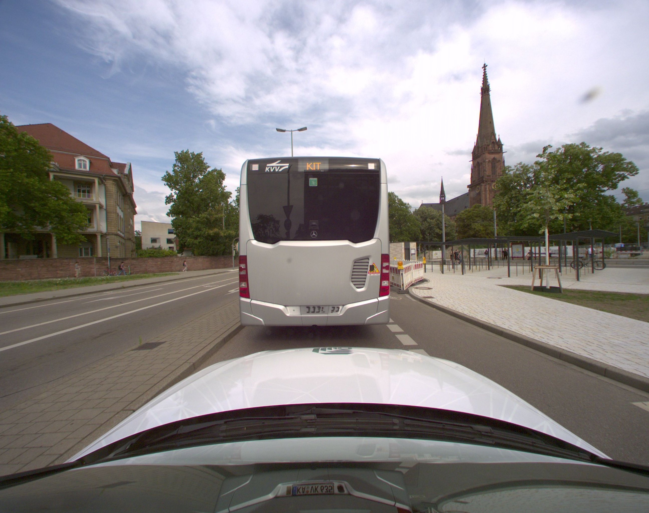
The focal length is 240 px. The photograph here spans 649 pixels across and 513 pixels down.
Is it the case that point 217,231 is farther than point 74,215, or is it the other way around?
point 217,231

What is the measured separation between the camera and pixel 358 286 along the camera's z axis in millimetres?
4007

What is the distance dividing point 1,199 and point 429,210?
83.3 metres

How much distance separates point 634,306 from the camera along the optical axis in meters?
7.42

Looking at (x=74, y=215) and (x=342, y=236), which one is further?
(x=74, y=215)

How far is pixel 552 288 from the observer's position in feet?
32.1

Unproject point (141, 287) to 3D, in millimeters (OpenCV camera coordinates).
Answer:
(-13428, 2294, 17356)

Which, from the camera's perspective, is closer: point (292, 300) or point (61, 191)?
point (292, 300)

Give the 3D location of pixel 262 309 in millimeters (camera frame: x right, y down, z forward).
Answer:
(-1077, 862, 3913)

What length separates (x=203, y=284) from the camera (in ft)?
54.5

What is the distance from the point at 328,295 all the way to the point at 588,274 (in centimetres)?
1883

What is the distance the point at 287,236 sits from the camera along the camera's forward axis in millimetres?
3956

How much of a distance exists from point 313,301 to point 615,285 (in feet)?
48.8

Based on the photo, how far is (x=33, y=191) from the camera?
80.7 feet

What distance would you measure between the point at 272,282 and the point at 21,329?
25.6ft

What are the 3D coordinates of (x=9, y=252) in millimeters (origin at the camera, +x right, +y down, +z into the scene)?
(-41412, -371, 31517)

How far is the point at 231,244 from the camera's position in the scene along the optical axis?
48.1m

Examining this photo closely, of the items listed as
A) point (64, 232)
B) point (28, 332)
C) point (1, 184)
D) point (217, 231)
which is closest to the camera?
point (28, 332)

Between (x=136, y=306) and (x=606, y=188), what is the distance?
232ft

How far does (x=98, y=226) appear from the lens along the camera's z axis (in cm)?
3612

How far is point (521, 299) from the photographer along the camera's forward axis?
773 cm

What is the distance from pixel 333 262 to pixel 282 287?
96 centimetres

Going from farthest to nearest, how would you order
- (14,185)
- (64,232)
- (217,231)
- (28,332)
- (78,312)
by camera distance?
1. (217,231)
2. (64,232)
3. (14,185)
4. (78,312)
5. (28,332)
